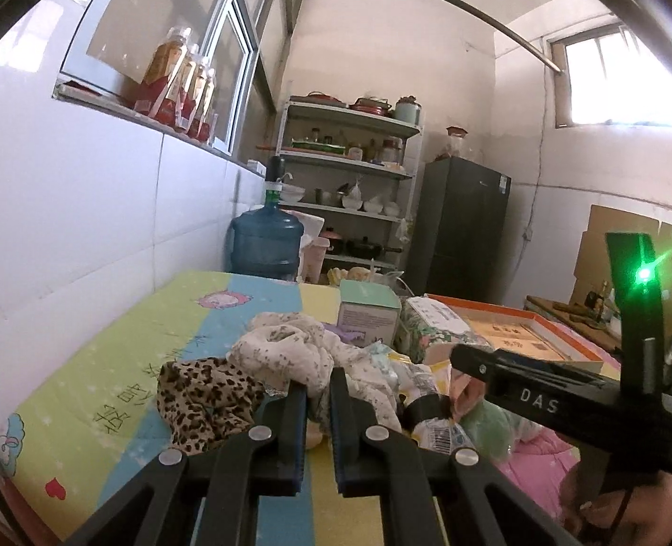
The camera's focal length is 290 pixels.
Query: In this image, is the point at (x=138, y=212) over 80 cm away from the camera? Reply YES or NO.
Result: NO
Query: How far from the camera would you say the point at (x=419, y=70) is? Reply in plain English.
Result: The distance between the lens and the point at (x=419, y=70) is 211.4 cm.
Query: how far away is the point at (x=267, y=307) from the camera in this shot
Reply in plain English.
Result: The z-distance from the camera to the point at (x=267, y=307) is 41.3 cm.
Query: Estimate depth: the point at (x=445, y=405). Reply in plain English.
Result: Relative to the camera, the point at (x=445, y=405) sits at a depth of 18.4 cm.
